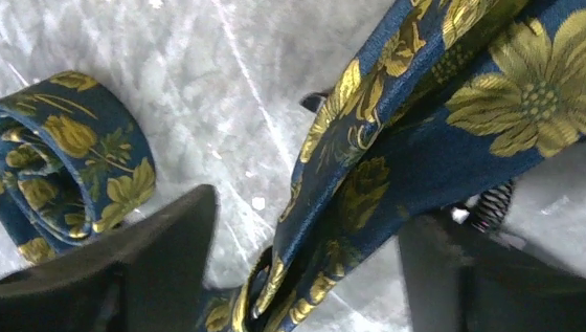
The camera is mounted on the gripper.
Q1. Point to a folded strip, then give the depth in inches. Write "none" for anything that's not in the picture.
A1. (499, 46), 3.8 inches

Q2. Between the surface at (536, 242) and the surface at (189, 141), how much farther out is the latter in inches?
A2. 2.5

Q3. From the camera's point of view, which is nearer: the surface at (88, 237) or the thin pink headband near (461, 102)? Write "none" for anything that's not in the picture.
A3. none

